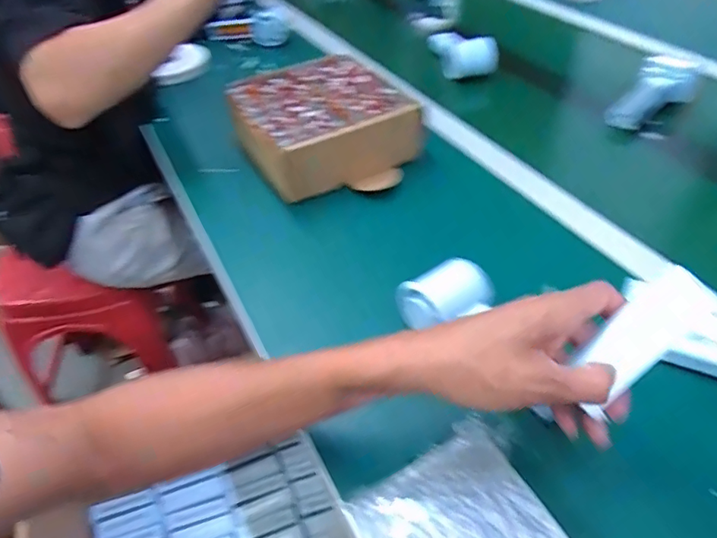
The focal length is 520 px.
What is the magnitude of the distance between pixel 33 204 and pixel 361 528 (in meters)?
0.753

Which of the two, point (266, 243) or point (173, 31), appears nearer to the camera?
point (173, 31)

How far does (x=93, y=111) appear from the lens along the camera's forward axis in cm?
61.1

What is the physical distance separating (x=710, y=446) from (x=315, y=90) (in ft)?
1.776

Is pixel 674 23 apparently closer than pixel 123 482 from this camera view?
No

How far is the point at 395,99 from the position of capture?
24.47 inches

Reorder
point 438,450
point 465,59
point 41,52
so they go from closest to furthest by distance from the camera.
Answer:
point 438,450, point 41,52, point 465,59

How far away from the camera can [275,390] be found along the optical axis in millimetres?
334

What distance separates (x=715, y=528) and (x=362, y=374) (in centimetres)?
28.2

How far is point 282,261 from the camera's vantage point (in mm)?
888

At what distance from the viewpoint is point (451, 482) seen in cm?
36.5

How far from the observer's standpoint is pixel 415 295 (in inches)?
17.46

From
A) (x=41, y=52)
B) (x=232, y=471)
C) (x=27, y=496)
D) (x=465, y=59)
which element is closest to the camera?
(x=27, y=496)

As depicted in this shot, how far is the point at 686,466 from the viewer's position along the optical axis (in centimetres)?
38.8

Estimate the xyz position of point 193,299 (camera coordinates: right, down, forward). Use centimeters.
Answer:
(-44.6, 8.1, 140.8)

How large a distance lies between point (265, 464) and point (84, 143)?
2.037 ft

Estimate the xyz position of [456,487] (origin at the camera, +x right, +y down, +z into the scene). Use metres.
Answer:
(0.068, 0.152, 0.363)

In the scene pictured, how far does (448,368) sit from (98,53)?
0.523m

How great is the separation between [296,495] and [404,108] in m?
0.668

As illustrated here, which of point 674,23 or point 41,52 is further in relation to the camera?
point 674,23

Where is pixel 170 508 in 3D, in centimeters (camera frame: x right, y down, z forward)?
(-32.6, 41.6, 90.5)

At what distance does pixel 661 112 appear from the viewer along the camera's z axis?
29.32 inches

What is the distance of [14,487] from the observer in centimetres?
31.5
